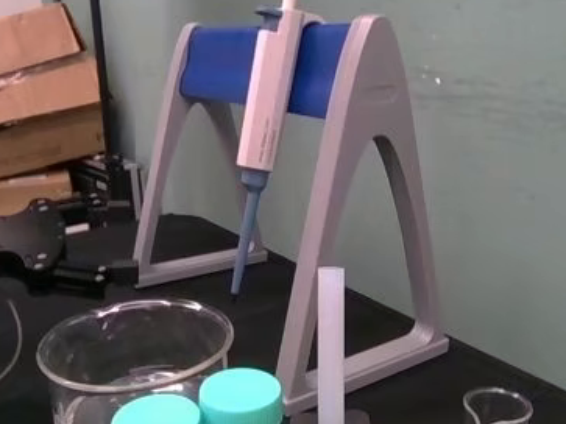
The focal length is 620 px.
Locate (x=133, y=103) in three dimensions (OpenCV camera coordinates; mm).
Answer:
(-439, -318, 1807)

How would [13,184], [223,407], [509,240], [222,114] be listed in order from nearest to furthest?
[223,407], [222,114], [509,240], [13,184]

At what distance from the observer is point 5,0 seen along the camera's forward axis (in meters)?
2.476

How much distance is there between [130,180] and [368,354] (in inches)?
53.48

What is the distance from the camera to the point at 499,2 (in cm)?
73.9

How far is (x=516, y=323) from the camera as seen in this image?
807 mm

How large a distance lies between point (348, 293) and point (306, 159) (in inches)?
20.38

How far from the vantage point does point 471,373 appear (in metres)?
0.486

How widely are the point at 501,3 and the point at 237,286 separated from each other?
0.499m

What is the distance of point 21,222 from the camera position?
45.8cm

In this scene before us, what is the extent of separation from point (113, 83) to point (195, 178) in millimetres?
519

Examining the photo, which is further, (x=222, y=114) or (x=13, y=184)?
(x=13, y=184)

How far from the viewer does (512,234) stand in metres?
0.788

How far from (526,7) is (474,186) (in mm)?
236

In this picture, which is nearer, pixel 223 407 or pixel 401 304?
pixel 223 407

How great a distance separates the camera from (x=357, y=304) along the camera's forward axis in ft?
2.018

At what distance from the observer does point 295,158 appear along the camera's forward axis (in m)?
1.154

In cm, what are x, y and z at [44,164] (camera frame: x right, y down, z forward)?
(-71.9, -14.3, 185.8)

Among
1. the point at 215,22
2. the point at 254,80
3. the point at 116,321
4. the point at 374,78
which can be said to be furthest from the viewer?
the point at 215,22

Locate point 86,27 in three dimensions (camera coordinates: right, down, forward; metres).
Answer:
(-0.666, -0.627, 2.084)

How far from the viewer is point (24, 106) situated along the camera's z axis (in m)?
1.753

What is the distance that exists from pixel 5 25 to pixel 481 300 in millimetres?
1536

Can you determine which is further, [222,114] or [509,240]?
[509,240]
